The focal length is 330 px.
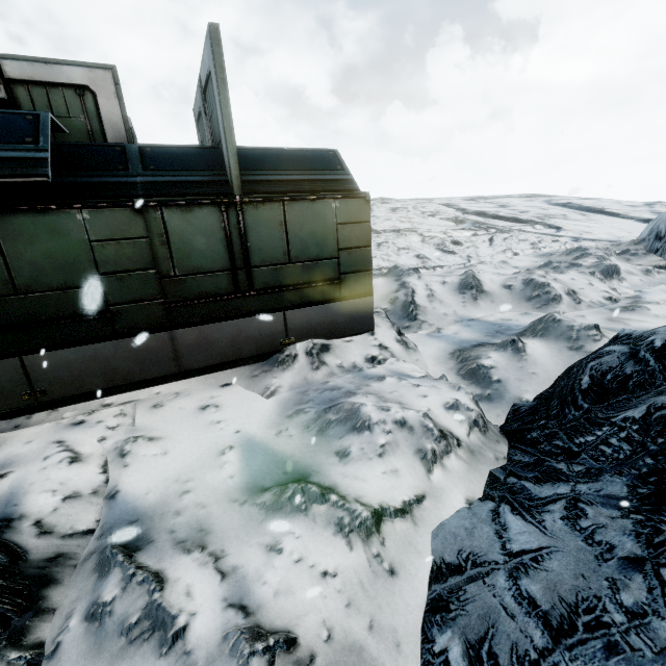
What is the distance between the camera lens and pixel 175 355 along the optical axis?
204 inches

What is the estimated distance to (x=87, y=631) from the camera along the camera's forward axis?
7.70 feet

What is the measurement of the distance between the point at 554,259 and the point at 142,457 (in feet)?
49.3

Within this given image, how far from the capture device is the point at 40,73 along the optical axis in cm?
516

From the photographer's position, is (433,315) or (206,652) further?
(433,315)

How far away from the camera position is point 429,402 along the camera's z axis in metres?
4.20

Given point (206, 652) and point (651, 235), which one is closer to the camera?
point (206, 652)

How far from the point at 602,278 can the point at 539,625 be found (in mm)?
10438

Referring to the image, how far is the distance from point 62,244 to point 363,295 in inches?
180

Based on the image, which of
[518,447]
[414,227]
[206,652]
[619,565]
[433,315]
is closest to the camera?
[206,652]

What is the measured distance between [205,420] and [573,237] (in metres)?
20.5

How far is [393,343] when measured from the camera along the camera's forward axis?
644 centimetres

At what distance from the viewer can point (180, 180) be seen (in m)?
5.10

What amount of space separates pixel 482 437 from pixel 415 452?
1060 mm

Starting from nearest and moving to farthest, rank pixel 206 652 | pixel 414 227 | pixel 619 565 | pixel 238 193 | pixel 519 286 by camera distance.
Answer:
pixel 206 652
pixel 619 565
pixel 238 193
pixel 519 286
pixel 414 227

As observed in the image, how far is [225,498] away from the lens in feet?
11.1

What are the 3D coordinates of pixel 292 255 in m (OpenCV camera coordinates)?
(-0.67, -1.30, 5.57)

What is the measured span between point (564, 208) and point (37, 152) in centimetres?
3782

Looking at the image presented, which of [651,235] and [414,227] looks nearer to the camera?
[651,235]

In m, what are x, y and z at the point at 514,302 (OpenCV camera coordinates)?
(4.77, -0.81, 8.75)

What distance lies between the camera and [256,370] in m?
5.72

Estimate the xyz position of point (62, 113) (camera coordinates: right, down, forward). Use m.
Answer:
(-4.38, -3.55, 5.40)

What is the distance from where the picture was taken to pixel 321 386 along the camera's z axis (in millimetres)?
5238
